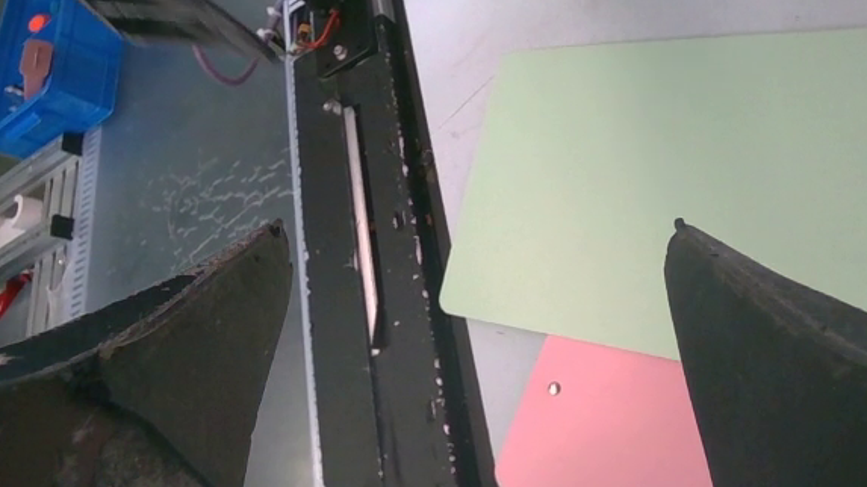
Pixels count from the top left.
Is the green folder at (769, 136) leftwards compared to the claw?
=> no
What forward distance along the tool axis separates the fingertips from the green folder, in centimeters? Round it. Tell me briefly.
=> Around 19 cm forward.
